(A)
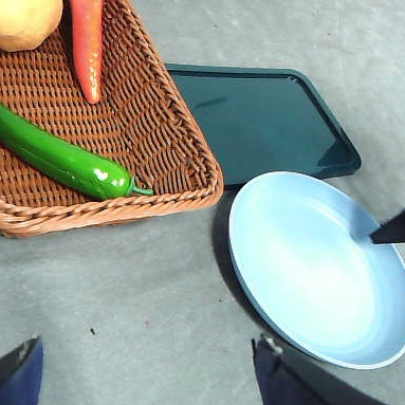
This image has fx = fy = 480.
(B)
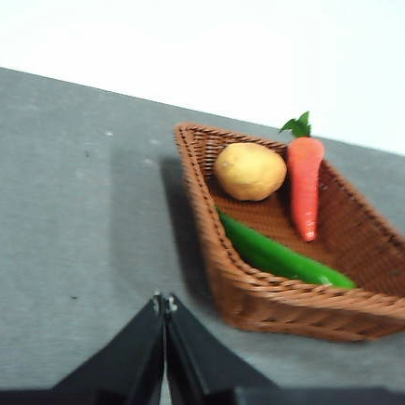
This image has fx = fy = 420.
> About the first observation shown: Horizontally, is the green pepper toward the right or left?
left
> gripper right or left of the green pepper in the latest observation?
left
